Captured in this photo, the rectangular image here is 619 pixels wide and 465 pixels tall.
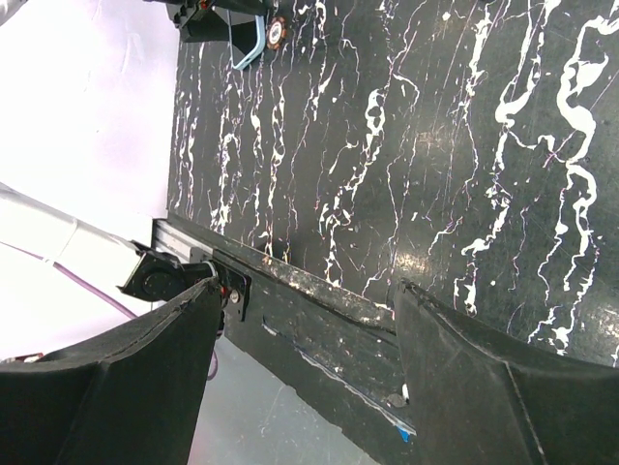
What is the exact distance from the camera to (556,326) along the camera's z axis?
9.82 inches

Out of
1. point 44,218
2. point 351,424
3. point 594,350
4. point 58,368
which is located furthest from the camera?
point 44,218

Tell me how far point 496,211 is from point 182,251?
604 mm

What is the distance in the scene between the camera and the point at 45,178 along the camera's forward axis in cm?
69.2

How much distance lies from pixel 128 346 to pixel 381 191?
0.307 m

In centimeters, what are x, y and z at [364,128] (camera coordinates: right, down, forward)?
(5.4, -10.7, 37.6)

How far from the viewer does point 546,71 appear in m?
0.252

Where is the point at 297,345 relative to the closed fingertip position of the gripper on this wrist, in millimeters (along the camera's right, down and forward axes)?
(-14, 113, 314)

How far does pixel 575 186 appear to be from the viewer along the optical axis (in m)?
0.240

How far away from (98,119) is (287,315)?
555mm

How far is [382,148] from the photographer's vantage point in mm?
360

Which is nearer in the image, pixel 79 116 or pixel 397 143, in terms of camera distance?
pixel 397 143

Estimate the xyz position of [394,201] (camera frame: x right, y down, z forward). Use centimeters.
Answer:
(7.7, -3.2, 34.9)

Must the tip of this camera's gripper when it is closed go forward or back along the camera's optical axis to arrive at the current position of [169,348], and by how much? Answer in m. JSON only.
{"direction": "back", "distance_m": 0.055}

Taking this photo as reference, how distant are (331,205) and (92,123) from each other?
0.565 m

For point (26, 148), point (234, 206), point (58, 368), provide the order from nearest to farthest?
1. point (58, 368)
2. point (234, 206)
3. point (26, 148)

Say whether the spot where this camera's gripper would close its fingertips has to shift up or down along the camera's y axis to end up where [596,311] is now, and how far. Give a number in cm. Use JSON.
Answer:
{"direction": "down", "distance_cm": 2.7}

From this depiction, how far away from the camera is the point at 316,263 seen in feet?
1.421

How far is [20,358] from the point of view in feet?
2.351

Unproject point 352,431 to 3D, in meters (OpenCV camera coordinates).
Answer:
(0.044, 0.202, 0.390)

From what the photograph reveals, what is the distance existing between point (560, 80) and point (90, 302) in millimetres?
856

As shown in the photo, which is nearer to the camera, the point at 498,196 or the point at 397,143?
the point at 498,196

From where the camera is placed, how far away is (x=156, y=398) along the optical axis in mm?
86

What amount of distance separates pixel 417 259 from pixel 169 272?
1.162 feet

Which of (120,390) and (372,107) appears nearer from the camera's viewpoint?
(120,390)

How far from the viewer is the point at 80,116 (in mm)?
704

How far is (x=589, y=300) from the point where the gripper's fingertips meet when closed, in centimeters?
19.8
